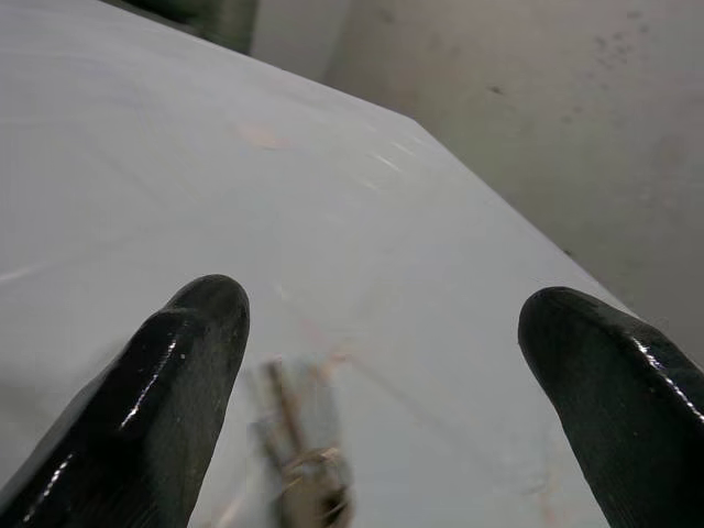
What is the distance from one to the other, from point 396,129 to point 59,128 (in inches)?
21.29

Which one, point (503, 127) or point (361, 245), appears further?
point (503, 127)

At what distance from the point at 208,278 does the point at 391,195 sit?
35.0cm

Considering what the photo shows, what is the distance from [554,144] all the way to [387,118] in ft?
1.15

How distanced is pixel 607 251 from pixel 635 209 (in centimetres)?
8.9

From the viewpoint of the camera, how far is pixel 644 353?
0.07 metres

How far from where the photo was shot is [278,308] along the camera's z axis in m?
0.22

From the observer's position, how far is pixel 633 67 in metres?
0.82

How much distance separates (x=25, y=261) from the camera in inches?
7.07

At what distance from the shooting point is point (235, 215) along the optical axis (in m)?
0.28

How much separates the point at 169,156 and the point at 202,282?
9.74 inches

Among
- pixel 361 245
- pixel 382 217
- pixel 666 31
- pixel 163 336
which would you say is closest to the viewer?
pixel 163 336

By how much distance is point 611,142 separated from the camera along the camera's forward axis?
0.83 metres

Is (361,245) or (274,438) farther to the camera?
(361,245)

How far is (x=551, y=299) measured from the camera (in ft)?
0.31

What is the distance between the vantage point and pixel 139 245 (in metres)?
0.22

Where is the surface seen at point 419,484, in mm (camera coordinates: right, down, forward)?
(23, 82, 168)

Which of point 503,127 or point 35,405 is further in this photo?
point 503,127

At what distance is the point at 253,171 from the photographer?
34.7 cm

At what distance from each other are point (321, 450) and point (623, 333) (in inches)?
4.55

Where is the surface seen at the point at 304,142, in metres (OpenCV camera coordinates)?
(-0.055, -0.124, 0.459)

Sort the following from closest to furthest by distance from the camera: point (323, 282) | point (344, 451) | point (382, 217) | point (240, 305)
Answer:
point (240, 305), point (344, 451), point (323, 282), point (382, 217)

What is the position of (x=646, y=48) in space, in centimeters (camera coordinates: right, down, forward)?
(52.2, -39.1, 81.5)
